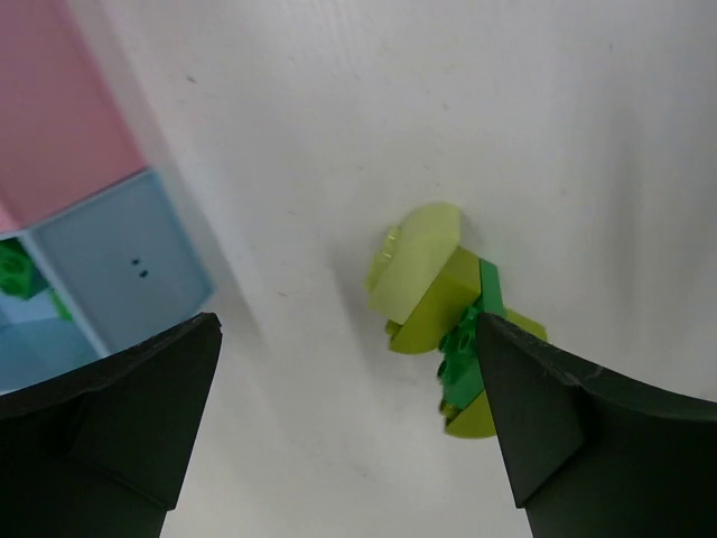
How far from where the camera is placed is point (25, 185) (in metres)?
0.16

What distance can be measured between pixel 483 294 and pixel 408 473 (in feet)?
0.56

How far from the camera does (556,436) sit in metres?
0.09

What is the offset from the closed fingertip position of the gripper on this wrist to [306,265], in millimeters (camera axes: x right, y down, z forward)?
(-23, -21, 75)

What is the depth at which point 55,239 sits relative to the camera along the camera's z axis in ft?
0.53

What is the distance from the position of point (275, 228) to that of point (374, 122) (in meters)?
0.07

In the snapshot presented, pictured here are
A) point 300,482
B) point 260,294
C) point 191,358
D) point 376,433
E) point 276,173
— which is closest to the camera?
point 191,358

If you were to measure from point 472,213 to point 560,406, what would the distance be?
0.12 metres

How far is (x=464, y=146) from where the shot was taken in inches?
7.08

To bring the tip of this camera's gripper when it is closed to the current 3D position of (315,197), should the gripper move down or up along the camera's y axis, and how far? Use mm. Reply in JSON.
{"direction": "up", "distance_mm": 52}

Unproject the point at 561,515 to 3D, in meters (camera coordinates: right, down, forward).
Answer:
(0.041, 0.049, 0.089)

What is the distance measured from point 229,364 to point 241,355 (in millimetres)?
13

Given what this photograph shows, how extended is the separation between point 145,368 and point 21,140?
0.12m

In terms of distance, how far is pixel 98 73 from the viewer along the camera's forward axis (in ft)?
0.64

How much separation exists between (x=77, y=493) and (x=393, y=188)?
0.508ft

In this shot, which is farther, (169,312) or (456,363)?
(169,312)

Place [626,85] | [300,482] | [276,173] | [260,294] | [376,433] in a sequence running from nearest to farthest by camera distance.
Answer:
[626,85], [276,173], [260,294], [376,433], [300,482]

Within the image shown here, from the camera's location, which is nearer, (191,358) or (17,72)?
(191,358)

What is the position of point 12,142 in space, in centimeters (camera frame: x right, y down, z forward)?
(-12.8, -4.8, 15.9)

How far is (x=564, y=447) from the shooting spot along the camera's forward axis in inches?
3.42

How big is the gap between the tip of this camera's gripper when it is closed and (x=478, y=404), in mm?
60

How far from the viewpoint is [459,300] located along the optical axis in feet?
0.57

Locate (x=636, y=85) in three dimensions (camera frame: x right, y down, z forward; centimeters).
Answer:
(10.0, -6.9, 15.7)

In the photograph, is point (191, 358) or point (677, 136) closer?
point (191, 358)

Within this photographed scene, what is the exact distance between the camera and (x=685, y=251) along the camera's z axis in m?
0.18

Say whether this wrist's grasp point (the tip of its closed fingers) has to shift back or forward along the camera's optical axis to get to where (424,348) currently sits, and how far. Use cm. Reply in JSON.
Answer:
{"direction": "forward", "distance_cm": 4.0}

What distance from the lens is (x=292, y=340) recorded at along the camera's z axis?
0.25 meters
